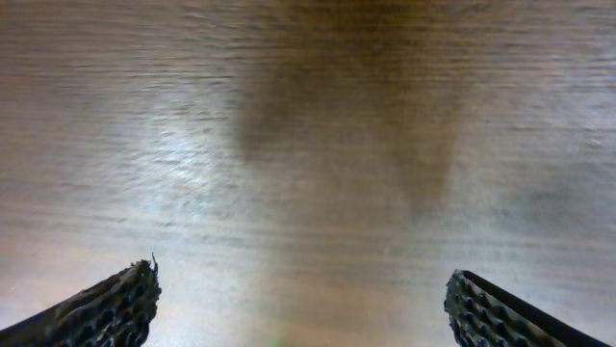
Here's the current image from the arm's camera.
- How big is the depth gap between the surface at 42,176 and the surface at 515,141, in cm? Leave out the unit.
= 4.8
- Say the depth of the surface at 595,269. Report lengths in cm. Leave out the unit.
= 10.8
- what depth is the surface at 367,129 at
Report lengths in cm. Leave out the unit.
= 8.8
